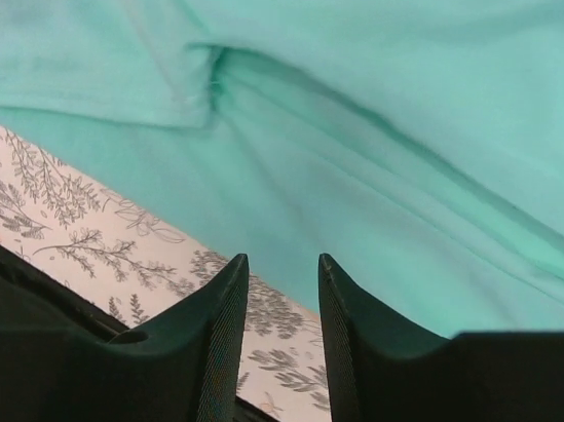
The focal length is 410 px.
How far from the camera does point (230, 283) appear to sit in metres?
0.110

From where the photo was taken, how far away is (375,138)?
205 mm

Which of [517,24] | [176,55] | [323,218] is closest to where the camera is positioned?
[517,24]

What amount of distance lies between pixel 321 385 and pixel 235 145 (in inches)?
6.54

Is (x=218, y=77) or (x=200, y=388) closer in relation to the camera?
(x=200, y=388)

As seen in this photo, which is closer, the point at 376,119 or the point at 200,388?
the point at 200,388

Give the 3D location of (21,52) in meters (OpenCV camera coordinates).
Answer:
(-0.151, -0.092, 0.233)

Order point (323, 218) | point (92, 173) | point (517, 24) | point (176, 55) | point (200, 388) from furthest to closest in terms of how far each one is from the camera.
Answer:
point (92, 173)
point (323, 218)
point (176, 55)
point (517, 24)
point (200, 388)

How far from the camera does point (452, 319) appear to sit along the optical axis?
230mm

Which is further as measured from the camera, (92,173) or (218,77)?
(92,173)

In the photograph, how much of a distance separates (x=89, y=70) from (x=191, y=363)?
21.4 cm

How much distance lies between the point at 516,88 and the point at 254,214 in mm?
149

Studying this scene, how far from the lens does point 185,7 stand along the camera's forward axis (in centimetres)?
20.3

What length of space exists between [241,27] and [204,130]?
59 millimetres

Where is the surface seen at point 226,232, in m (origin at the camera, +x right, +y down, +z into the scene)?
(-0.034, 0.013, 0.247)

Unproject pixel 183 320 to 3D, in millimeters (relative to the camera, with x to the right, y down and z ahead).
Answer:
(-21, 23, 86)

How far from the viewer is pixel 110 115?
0.234m

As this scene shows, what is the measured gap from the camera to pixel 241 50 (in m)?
0.211

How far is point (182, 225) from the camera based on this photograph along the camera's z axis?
0.837 ft

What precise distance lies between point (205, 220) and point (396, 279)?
0.118 meters

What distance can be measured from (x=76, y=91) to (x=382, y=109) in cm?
17.3

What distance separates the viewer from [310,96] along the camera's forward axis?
0.210m

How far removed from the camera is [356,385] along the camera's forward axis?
65mm
